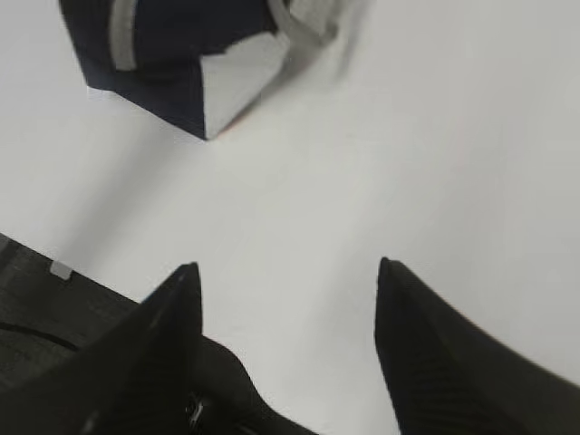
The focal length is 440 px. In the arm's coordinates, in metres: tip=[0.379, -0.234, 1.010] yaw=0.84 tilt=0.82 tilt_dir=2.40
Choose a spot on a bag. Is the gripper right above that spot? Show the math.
Bag: at (155, 46)
Going straight down, the gripper lands at: (281, 352)
Gap right in the picture ≈ -0.089 m
Gap up in the picture ≈ 0.205 m
Picture right, in the arm's axes = (cos(yaw), sin(yaw)) = (cos(0.84), sin(0.84)) = (0.667, 0.745)
Picture up, in the arm's axes = (-sin(yaw), cos(yaw)) = (-0.745, 0.667)
Move = gap right × picture right + gap up × picture up = -0.089 × (0.667, 0.745) + 0.205 × (-0.745, 0.667) = (-0.212, 0.070) m
Goal = tip + move = (0.379, -0.234) + (-0.212, 0.070) = (0.167, -0.164) m
Length of the move = √((-0.212)² + 0.070²) = 0.223 m
Lined up (within 0.02 m)? 0.223 ≥ 0.02, so no
